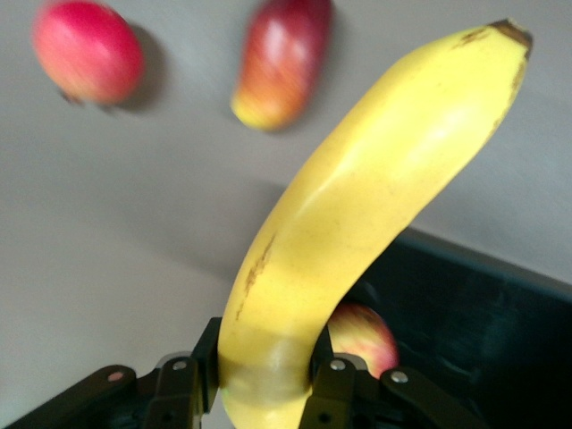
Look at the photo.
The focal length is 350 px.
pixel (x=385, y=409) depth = 0.104 m
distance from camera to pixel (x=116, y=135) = 0.348 m
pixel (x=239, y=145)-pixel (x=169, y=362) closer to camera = pixel (x=169, y=362)
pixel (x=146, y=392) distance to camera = 0.110 m
